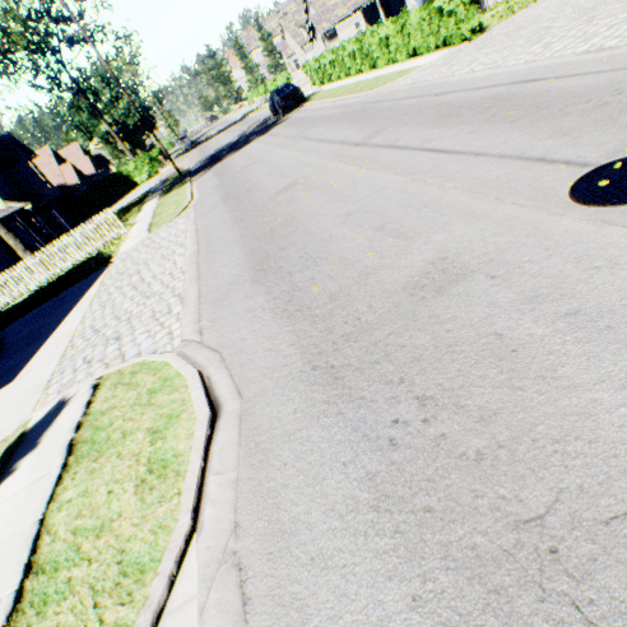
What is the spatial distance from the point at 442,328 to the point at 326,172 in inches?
316

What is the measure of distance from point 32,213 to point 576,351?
43.4 meters

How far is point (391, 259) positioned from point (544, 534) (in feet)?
12.7

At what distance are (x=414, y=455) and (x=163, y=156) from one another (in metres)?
67.0

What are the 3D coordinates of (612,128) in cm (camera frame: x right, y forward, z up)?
(395, 533, 243)

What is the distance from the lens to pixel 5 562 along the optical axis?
13.6 feet

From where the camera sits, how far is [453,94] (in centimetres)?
1087

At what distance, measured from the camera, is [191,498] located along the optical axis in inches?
140

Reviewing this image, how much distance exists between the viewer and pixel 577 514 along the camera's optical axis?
2.09m

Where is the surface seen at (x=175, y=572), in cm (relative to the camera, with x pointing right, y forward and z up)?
(-105, 306, -199)

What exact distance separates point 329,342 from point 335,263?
1.88 meters

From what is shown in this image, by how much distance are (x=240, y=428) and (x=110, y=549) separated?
1.49 meters

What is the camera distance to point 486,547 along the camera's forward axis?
2178 millimetres

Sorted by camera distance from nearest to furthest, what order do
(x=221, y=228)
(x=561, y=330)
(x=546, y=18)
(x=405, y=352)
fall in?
(x=561, y=330)
(x=405, y=352)
(x=221, y=228)
(x=546, y=18)

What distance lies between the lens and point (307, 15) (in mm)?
54770

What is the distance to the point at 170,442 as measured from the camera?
4.40 meters

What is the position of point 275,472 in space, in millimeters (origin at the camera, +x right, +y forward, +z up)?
(-314, 3422, -1360)

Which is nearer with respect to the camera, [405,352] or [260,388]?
[405,352]

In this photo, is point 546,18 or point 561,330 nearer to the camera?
point 561,330

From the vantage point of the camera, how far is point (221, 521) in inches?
129

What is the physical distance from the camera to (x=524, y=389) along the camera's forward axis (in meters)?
2.87

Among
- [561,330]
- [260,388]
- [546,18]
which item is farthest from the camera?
[546,18]

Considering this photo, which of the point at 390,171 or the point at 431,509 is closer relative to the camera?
the point at 431,509
